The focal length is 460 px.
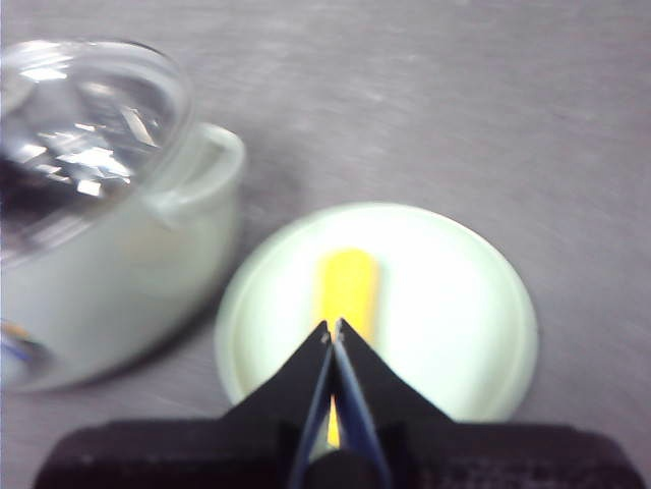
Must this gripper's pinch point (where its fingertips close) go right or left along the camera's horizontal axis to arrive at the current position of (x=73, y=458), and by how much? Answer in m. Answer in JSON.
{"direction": "left", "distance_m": 0.029}

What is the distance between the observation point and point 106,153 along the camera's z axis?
1.338 ft

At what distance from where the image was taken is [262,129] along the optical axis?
0.504 m

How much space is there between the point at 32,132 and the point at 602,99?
524 mm

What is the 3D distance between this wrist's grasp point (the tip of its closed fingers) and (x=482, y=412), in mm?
178

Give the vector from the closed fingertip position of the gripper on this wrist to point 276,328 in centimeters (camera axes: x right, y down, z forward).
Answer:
(-4.2, 3.6, 20.1)

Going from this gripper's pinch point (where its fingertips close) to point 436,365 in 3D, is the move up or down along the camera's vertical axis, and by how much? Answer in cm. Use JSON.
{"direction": "down", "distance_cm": 5.5}

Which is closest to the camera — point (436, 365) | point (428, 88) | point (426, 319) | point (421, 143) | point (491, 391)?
point (491, 391)

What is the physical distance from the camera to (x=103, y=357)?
0.935 ft

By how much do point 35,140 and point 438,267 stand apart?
0.342 meters

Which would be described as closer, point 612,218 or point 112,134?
point 612,218

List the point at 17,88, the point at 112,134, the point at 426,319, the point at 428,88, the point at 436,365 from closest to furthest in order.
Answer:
the point at 436,365
the point at 426,319
the point at 17,88
the point at 112,134
the point at 428,88

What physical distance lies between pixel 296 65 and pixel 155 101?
269 millimetres

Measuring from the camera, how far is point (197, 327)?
0.351 meters

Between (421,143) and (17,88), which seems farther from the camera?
(421,143)

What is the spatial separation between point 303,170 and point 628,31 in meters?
0.421

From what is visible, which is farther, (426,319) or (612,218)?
(612,218)

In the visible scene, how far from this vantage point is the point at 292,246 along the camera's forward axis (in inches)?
14.33

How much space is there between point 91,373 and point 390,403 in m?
0.267

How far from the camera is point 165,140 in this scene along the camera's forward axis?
10.86 inches

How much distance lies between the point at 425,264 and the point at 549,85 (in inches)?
10.84

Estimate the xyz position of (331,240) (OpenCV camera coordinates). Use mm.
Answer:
(-2, -2, 371)

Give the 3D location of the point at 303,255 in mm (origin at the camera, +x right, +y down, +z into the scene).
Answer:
(-24, 10, 366)

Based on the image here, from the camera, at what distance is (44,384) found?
278mm

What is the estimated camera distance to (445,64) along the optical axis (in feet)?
1.762

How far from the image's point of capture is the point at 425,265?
35.3 centimetres

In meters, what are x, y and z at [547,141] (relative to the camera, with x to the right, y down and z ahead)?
(0.201, -0.096, 0.432)
